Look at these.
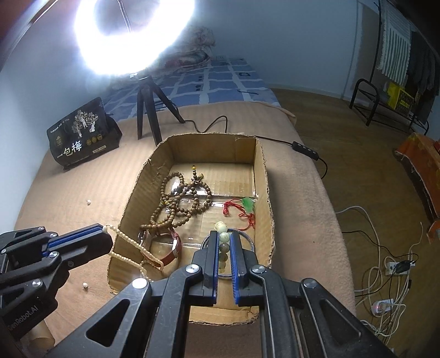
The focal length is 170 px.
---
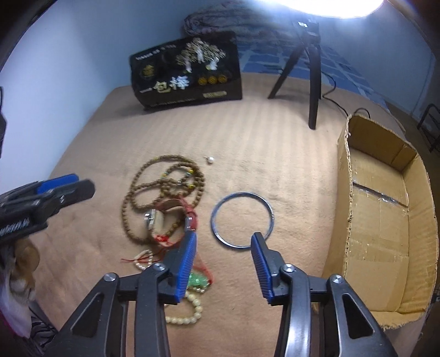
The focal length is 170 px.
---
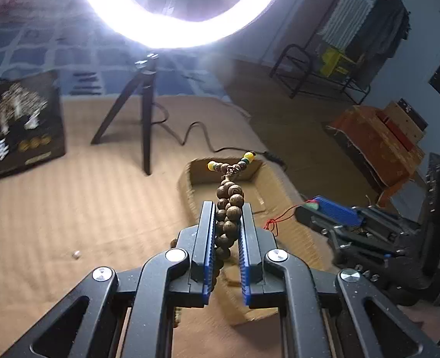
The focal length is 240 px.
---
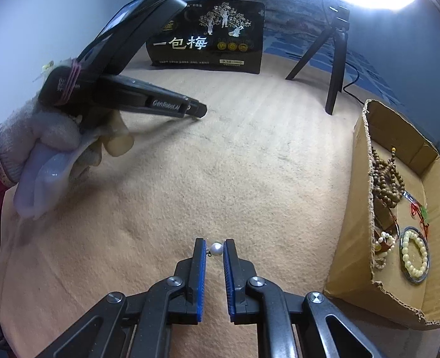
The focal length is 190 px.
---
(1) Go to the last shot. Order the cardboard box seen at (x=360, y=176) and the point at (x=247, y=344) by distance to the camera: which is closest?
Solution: The point at (x=247, y=344)
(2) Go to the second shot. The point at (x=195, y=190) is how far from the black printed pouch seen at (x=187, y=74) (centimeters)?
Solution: 24.3 centimeters
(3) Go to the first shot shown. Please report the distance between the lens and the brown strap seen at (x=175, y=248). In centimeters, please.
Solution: 20.1 centimeters
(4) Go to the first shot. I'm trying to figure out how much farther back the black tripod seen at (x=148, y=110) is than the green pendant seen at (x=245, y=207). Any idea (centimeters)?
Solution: 5.3 centimeters
